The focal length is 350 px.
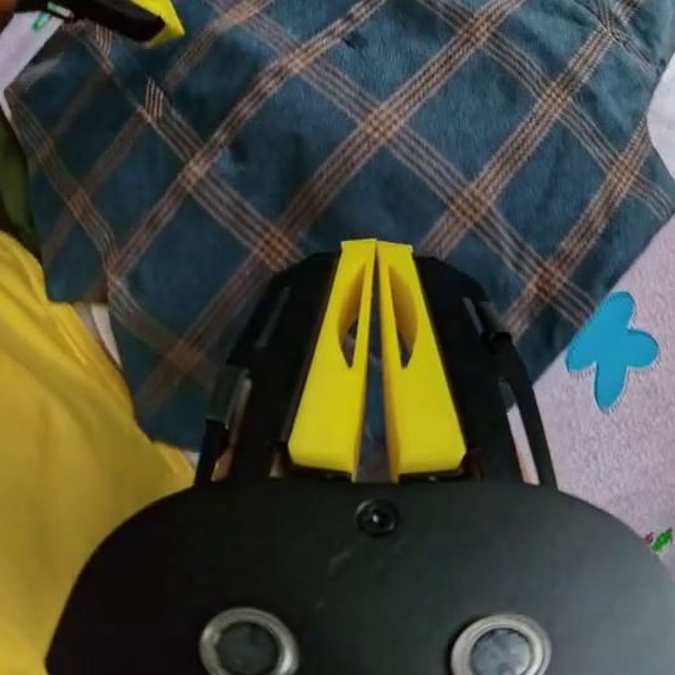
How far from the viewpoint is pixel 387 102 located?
17.3 cm

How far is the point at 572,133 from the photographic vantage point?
0.539 feet

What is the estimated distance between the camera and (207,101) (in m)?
0.19

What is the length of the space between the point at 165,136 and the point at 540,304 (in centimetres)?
26.6

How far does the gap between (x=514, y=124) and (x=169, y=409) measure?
0.30 metres

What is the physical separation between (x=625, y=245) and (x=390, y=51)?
0.20 metres

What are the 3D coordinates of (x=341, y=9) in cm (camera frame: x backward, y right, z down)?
(-16.5, -0.2, -21.4)

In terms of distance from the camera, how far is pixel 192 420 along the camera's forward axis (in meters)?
0.24

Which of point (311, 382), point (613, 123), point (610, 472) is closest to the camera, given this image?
point (311, 382)

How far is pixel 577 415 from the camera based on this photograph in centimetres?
23.2

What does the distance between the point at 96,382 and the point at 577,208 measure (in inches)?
14.00

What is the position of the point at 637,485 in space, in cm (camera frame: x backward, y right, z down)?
(-24.9, 26.8, 16.0)

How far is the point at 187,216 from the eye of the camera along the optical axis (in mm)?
200

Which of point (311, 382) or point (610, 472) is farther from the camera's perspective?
point (610, 472)

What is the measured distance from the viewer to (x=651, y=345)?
8.41 inches

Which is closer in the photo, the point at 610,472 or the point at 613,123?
the point at 613,123

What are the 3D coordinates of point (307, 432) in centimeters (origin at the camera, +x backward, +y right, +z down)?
(-6.9, -0.6, 1.9)

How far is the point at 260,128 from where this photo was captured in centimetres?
18.3

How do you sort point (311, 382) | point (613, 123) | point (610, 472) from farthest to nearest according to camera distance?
1. point (610, 472)
2. point (613, 123)
3. point (311, 382)

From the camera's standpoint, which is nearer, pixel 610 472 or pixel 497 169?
pixel 497 169

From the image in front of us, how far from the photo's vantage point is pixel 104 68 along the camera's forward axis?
0.19 meters

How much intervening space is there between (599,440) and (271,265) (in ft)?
0.93

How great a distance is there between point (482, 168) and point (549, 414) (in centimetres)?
18.1
